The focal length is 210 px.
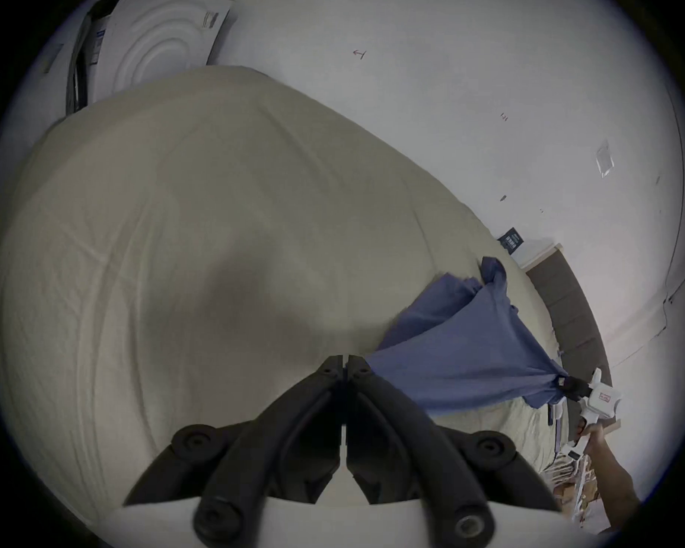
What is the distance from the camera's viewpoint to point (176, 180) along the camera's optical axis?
0.170m

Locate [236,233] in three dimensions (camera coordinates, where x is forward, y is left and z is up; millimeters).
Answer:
(182, 101, 38)

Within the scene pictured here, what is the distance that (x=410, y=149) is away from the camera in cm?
80.0

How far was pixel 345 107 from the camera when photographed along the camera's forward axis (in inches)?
27.77

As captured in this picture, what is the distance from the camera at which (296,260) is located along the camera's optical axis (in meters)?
0.204

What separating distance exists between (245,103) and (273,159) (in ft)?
0.797

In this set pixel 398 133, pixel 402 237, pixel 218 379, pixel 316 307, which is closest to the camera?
pixel 218 379

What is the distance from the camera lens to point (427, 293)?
0.935ft

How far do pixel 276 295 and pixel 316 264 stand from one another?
0.185ft

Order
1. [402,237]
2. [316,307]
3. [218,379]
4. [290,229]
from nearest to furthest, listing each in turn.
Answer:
[218,379]
[316,307]
[290,229]
[402,237]

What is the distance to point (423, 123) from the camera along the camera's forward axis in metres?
0.701

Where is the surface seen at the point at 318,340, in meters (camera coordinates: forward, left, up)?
(0.174, 0.021, -0.057)

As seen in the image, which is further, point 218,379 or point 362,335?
point 362,335

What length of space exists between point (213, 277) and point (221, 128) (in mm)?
269

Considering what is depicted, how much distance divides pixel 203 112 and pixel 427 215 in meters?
0.525

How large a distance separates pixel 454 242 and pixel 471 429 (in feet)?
1.366

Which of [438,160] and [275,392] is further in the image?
[438,160]

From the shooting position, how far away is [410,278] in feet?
0.942

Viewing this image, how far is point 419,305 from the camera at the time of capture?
0.264m

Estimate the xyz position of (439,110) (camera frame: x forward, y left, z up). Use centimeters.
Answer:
(64.1, -39.8, 68.3)

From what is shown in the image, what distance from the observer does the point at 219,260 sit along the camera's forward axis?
16.2cm

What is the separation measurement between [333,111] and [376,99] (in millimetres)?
190

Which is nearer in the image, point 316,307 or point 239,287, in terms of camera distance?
point 239,287
